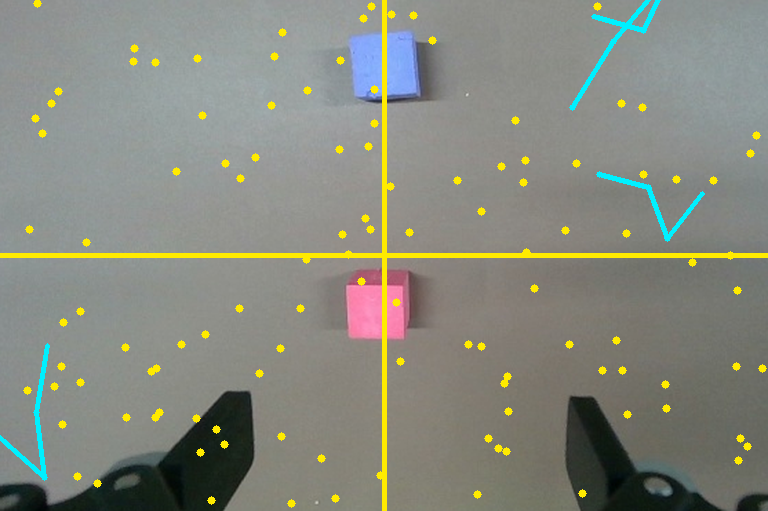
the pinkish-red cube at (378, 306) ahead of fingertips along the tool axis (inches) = 15.4
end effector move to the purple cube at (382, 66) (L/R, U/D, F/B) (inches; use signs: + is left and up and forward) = (+2.0, +7.2, +14.5)
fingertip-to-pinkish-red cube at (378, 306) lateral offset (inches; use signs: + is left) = +2.3
